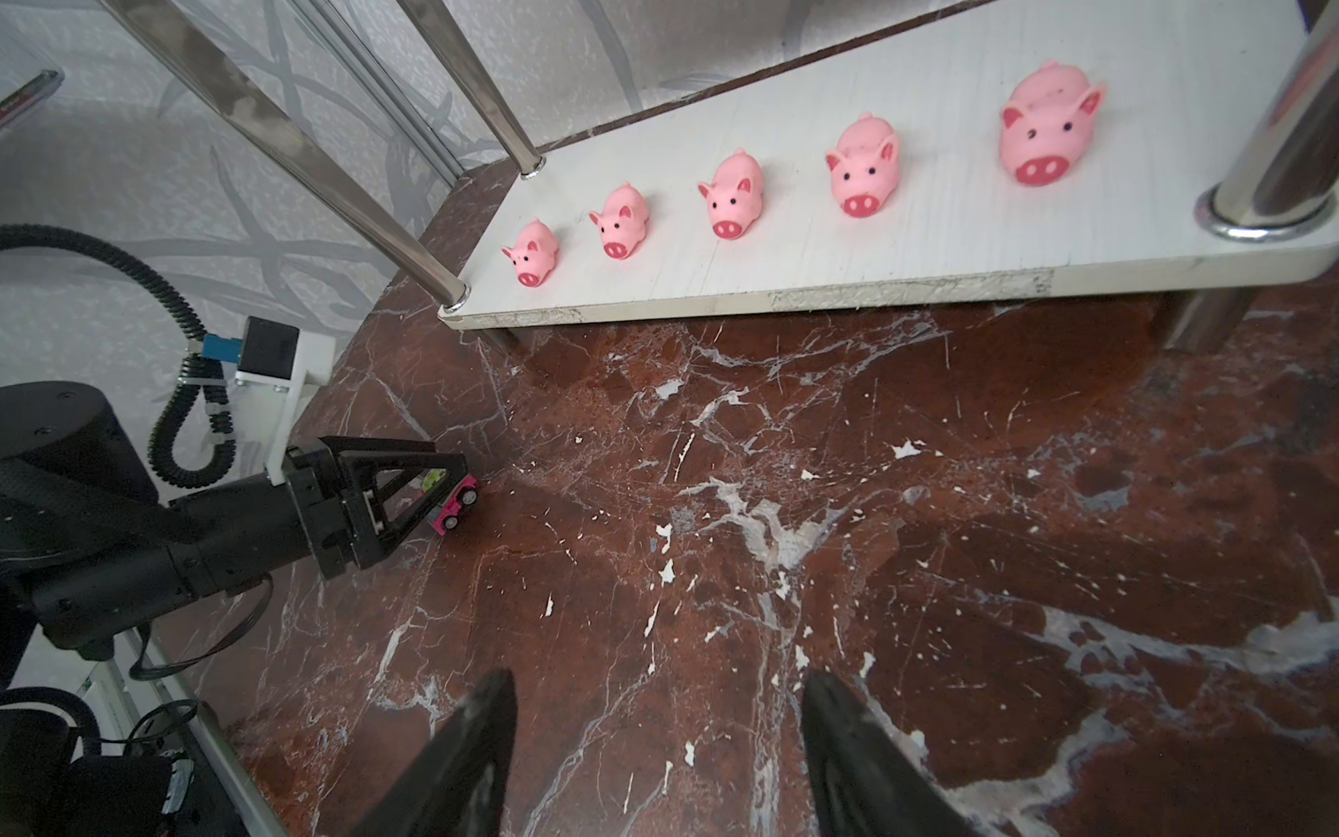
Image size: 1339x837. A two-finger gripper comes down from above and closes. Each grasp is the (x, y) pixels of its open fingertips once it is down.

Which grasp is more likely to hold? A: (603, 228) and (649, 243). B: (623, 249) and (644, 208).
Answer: A

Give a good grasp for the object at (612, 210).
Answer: [[584, 264], [672, 197]]

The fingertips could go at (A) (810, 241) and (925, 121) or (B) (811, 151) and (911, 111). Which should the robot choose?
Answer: A

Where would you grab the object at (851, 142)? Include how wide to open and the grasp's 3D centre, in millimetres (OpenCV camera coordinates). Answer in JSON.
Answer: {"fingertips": [[811, 193], [921, 157]], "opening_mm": 53, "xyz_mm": [111, -120, 247]}

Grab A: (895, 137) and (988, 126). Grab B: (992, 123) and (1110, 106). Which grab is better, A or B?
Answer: B

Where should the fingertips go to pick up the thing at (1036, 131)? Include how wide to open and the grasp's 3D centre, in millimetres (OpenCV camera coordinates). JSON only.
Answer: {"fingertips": [[967, 165], [1116, 110]], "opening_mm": 53, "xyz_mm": [171, -117, 209]}

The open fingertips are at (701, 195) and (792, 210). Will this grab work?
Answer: Yes

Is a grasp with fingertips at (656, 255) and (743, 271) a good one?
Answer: No

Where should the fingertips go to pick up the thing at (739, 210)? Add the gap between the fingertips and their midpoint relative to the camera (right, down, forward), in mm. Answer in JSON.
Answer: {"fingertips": [[686, 244], [794, 165]], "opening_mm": 74, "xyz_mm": [52, -121, 283]}

